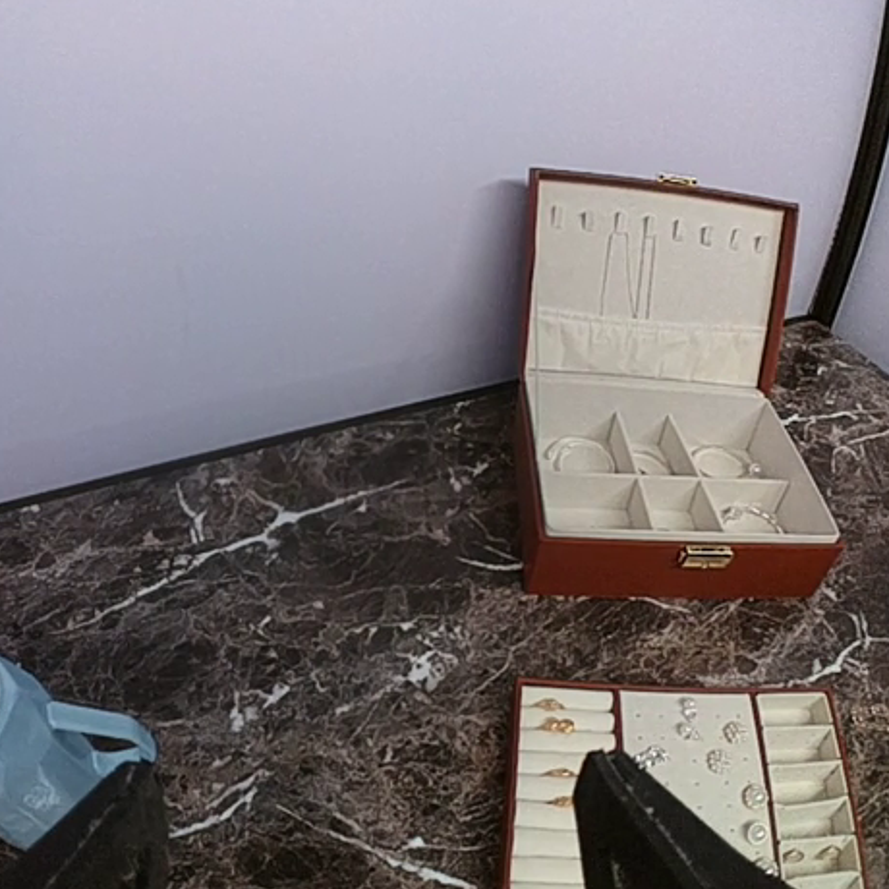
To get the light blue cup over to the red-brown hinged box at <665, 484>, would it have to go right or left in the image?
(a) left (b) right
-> (b)
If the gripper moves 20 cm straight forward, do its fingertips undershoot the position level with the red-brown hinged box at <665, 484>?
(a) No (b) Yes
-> (b)
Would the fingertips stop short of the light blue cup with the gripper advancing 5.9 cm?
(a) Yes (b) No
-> (a)
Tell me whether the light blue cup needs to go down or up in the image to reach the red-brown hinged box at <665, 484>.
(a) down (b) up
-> (b)
